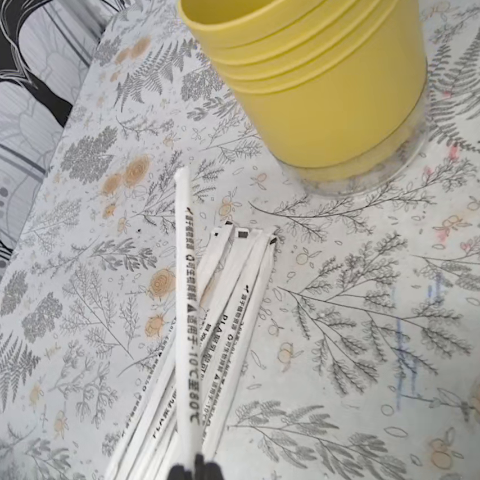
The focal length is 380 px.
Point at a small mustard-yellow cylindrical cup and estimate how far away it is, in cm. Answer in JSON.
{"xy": [306, 28], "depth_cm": 17.0}
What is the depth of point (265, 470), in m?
0.243
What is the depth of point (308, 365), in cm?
25.3
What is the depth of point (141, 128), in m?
0.488
